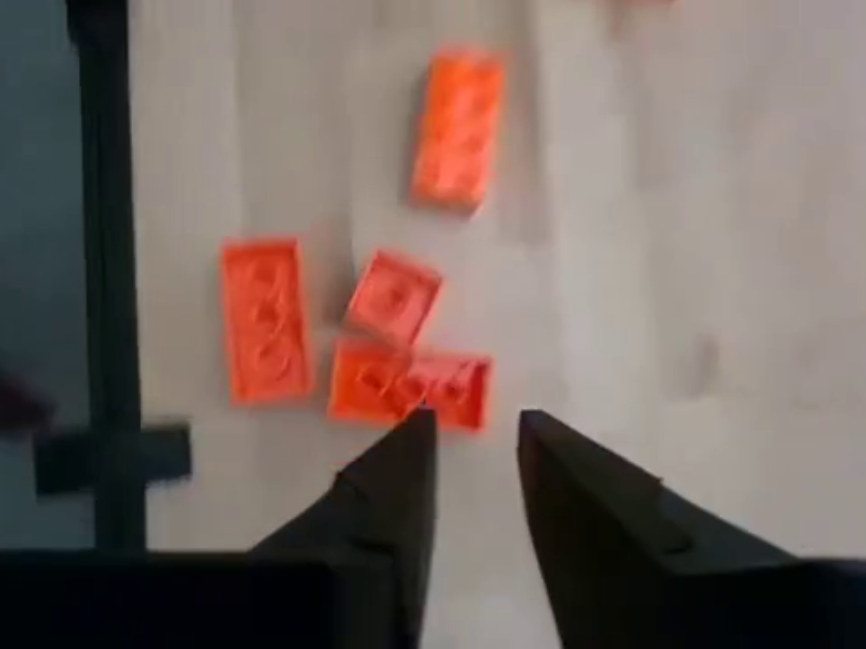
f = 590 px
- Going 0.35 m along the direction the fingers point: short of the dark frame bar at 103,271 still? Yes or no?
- No
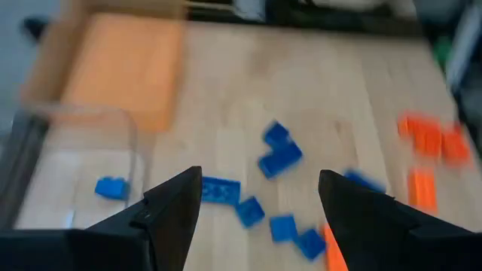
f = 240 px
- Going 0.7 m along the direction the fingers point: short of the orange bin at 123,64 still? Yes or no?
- No
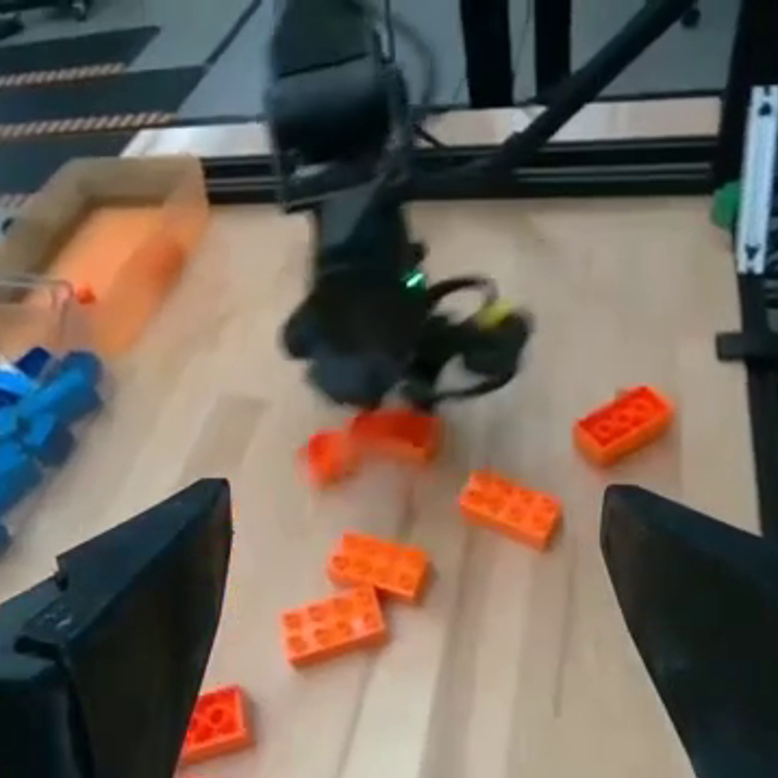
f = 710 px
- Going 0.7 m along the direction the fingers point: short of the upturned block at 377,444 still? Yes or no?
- No
